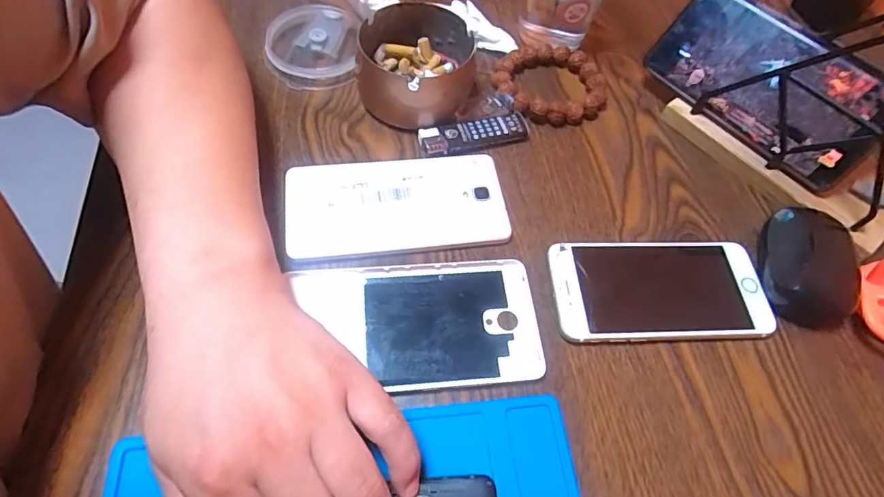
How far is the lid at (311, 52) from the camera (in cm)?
39.7
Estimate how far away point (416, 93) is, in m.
0.347
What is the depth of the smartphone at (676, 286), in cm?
31.1
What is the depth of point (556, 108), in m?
0.389
